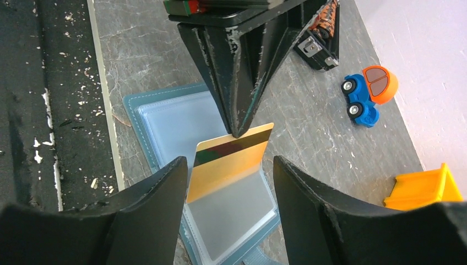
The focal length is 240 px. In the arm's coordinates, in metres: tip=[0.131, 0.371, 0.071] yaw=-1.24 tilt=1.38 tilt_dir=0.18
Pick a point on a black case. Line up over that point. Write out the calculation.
Black case: at (318, 51)
Where the gripper would land: (206, 170)
Gap right in the image ~ 0.176 m
Gap up in the image ~ 0.211 m
Image right, in the arm's axes = (cos(yaw), sin(yaw)) = (cos(-1.24), sin(-1.24)) = (0.325, -0.946)
Image up, in the arm's axes = (-sin(yaw), cos(yaw)) = (0.946, 0.325)
Move = gap right * image right + gap up * image up = 0.176 * (0.325, -0.946) + 0.211 * (0.946, 0.325) = (0.257, -0.098) m
Target = tip + move = (0.131, 0.371) + (0.257, -0.098) = (0.388, 0.273) m
Distance to move = sqrt(0.257**2 + (-0.098)**2) = 0.275 m
Lined up before moving (within 0.02 m)? 0.275 >= 0.02, so no
